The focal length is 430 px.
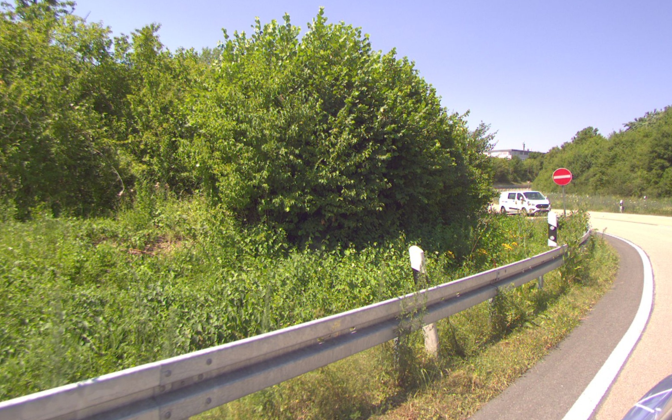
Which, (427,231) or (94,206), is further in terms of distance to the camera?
(427,231)

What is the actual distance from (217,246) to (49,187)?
5950 mm

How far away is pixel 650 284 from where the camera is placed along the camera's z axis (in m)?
7.79

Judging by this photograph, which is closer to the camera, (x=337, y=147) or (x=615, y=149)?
(x=337, y=147)

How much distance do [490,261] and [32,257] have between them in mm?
9731

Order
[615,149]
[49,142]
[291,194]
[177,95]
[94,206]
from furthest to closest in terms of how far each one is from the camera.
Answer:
[615,149] → [177,95] → [94,206] → [49,142] → [291,194]

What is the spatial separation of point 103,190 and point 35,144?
188cm

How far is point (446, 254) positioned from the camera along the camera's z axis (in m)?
8.80

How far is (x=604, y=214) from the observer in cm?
3185

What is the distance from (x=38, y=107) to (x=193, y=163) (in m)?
3.84

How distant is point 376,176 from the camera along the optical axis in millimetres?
8509

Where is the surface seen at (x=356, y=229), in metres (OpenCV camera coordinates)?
(0.44, 0.41, 9.46)

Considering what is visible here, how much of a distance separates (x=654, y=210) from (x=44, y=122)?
1492 inches

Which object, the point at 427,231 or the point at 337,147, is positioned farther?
the point at 427,231

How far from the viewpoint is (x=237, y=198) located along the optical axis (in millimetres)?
7392

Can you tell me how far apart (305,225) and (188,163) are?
8.54ft

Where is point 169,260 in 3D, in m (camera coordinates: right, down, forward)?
(-2.50, 0.73, 6.26)

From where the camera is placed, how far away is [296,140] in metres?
7.92

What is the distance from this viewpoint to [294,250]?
7153mm

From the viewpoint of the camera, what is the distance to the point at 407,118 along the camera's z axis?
10.7 meters

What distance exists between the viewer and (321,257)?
7758mm

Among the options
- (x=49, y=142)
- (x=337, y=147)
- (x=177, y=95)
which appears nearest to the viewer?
(x=337, y=147)

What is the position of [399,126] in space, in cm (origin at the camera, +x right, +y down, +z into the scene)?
(140, -180, 958)
